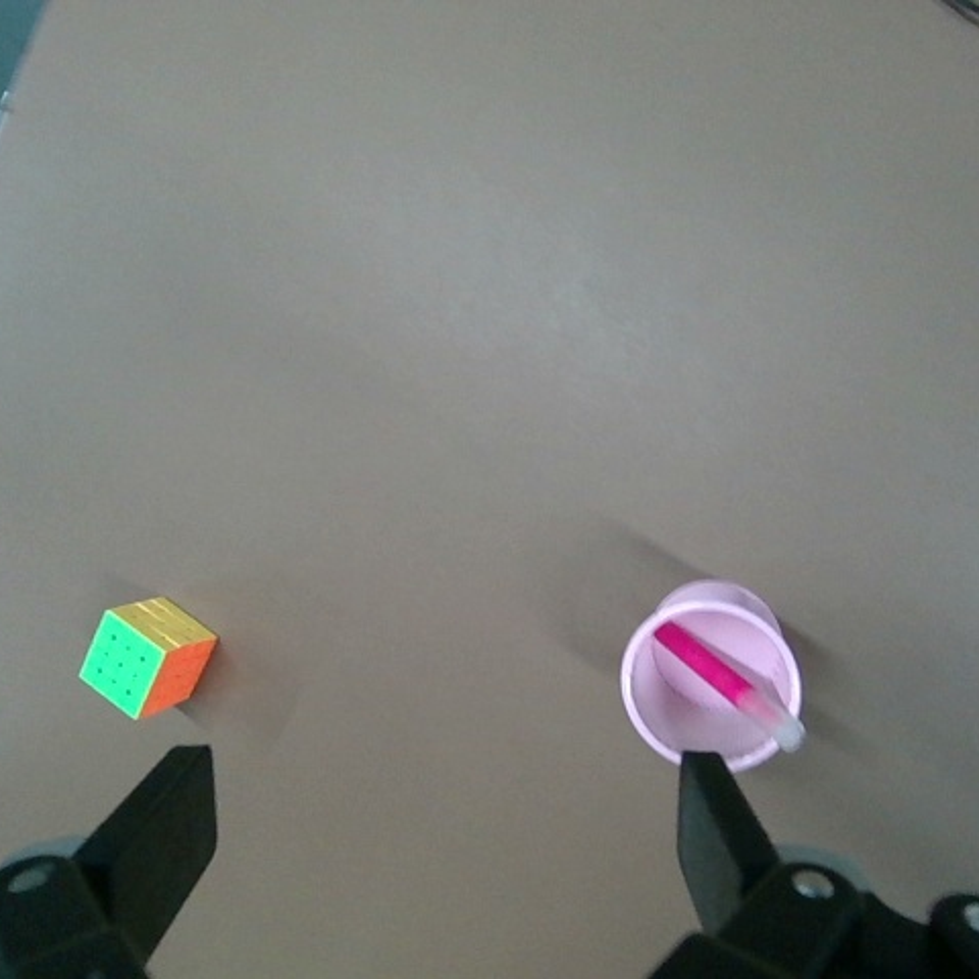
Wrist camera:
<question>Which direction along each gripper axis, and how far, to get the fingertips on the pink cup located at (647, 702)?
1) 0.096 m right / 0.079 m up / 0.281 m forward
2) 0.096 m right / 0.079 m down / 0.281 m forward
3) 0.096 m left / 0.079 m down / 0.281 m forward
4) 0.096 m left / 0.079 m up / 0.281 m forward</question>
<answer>2) 0.096 m right / 0.079 m down / 0.281 m forward</answer>
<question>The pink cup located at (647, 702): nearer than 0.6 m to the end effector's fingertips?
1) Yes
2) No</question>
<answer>1) Yes</answer>
